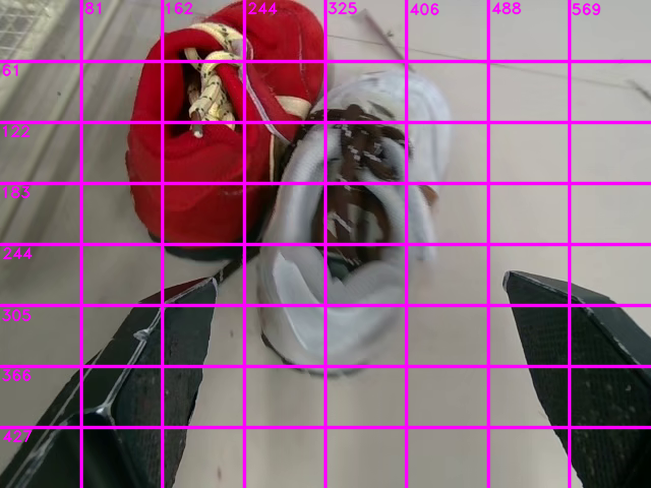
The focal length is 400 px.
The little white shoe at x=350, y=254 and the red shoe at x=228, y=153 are 5.7 centimeters apart.
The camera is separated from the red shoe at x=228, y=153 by 14.3 centimeters.
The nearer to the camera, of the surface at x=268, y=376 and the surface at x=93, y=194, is the surface at x=268, y=376.
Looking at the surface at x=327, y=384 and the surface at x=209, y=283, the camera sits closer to the surface at x=209, y=283.
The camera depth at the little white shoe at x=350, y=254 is 13.9 centimeters.
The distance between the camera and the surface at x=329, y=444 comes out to 13.3 centimeters.
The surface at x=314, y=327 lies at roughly 13.3 centimeters from the camera.
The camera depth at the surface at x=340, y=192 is 13.2 centimeters.
